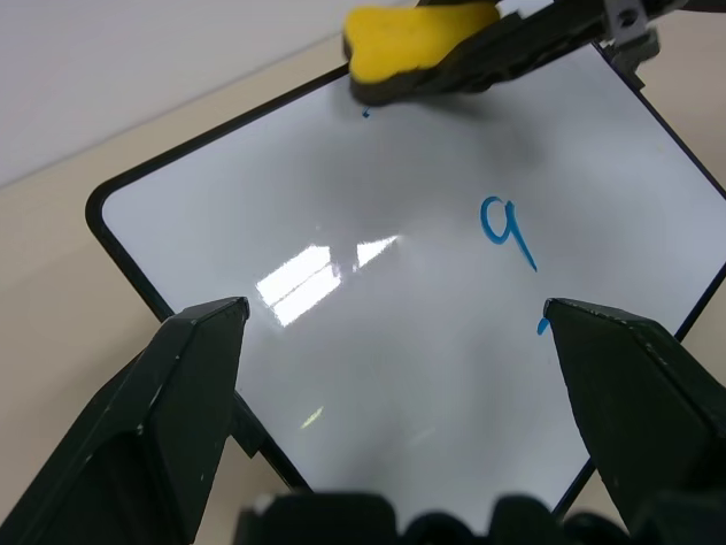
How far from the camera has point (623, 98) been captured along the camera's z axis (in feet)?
0.85

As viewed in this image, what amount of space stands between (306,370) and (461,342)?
62 mm

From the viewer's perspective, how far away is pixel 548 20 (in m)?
0.15

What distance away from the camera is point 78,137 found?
27.8 centimetres

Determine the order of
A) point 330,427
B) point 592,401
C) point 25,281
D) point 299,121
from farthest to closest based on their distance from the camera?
point 25,281, point 299,121, point 330,427, point 592,401

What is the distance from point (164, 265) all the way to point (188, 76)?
7.89 inches

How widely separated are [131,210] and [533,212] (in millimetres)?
167

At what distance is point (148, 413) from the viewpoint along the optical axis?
0.197 ft

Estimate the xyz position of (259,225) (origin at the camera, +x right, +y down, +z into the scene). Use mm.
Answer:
(-38, -17, 164)

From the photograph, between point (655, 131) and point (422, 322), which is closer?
point (422, 322)

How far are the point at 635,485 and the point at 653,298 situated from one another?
0.578 feet

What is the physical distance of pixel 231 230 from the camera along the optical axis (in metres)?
0.16

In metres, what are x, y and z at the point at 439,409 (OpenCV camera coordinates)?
(0.028, 0.050, 0.166)

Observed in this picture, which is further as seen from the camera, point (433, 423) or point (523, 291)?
point (523, 291)

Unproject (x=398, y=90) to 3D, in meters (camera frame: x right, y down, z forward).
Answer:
(0.015, -0.078, 0.194)

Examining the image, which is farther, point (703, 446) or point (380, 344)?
point (380, 344)

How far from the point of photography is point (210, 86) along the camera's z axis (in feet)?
0.98

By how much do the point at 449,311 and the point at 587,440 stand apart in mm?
95

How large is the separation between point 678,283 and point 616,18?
0.464ft

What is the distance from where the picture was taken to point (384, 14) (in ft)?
0.61

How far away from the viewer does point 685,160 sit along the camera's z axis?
0.26 meters

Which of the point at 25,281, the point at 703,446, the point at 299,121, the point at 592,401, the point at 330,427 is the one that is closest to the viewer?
the point at 703,446

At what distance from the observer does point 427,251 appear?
18.5 centimetres
